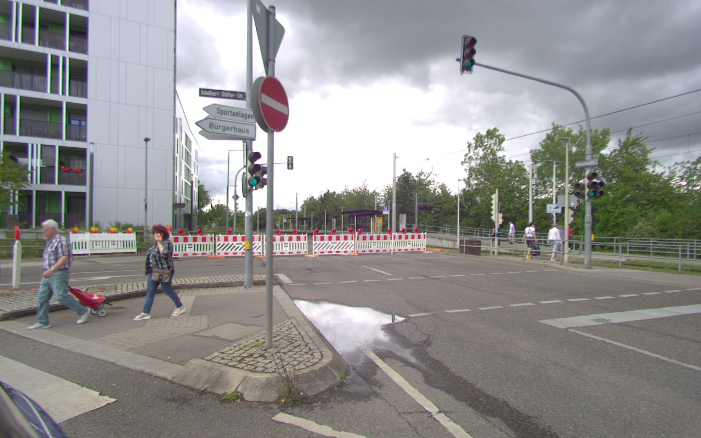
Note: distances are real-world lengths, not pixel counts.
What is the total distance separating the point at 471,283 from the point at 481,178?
46254 millimetres

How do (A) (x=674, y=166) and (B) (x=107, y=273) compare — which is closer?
(B) (x=107, y=273)

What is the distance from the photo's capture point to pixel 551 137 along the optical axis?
118 ft

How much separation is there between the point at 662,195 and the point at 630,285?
2755 centimetres

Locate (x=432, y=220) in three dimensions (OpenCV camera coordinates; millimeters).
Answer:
(11293, 179, 53918)

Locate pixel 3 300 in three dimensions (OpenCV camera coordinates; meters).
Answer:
(-6.76, 1.54, 7.57)

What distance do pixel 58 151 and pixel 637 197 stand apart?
135 ft

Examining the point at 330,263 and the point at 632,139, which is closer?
the point at 330,263

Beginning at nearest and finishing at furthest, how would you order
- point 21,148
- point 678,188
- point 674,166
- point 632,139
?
point 21,148, point 678,188, point 674,166, point 632,139

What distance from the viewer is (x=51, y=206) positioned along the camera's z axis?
26.3 meters

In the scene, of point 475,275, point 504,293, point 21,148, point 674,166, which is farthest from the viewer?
point 674,166

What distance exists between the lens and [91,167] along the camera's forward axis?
22.8 metres

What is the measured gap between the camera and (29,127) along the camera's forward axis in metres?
26.0

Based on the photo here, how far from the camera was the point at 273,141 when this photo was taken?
4.28 meters

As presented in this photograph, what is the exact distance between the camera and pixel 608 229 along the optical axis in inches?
1180

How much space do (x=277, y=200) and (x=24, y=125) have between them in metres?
30.6

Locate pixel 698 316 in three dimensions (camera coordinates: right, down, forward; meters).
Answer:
(5.77, 1.57, 6.49)

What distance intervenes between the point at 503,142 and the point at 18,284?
43.1m

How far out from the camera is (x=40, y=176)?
2433 cm

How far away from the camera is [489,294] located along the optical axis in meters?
8.68

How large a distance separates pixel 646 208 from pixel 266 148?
34696 millimetres

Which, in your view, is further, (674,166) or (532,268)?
(674,166)

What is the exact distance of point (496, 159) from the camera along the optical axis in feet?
146
